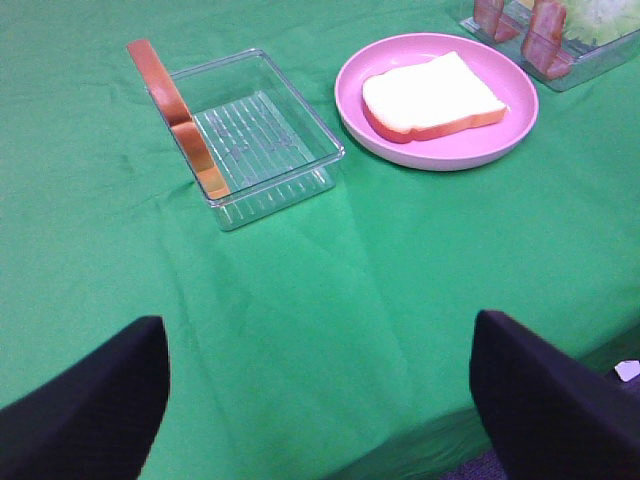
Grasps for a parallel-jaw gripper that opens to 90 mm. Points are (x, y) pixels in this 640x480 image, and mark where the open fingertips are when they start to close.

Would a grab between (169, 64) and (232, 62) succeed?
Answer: No

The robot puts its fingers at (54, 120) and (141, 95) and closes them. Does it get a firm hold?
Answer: No

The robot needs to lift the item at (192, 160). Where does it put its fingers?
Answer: [[272, 121], [339, 132]]

